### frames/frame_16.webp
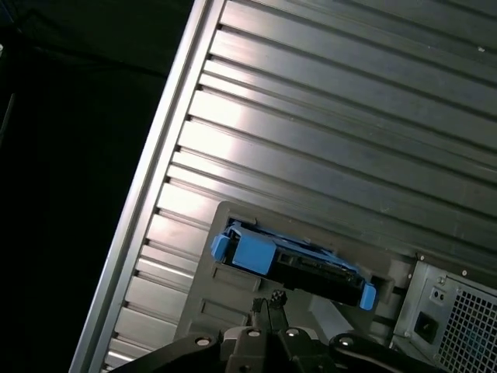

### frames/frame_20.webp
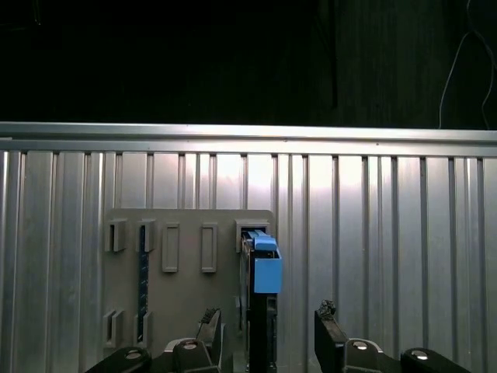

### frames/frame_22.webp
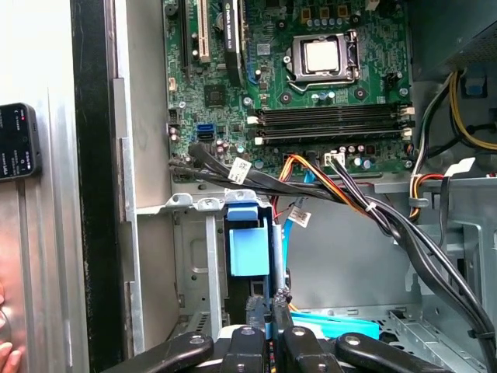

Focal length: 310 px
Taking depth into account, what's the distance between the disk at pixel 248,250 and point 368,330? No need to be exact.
9 cm.
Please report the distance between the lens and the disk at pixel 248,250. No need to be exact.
17 cm.
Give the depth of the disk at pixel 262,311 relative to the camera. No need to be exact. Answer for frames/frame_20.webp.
24 cm.
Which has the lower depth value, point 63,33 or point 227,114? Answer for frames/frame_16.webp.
Point 227,114.
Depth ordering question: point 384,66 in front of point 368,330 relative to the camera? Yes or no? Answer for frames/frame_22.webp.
No.
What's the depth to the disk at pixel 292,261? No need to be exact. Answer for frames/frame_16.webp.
22 cm.
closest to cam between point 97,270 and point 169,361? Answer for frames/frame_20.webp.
Point 169,361.
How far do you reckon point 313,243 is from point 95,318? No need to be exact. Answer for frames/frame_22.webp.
23 cm.
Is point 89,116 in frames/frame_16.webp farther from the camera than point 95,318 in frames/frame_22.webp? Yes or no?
Yes.
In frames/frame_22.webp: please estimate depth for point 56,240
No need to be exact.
33 cm.
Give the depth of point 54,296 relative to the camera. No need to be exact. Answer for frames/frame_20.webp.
38 cm.
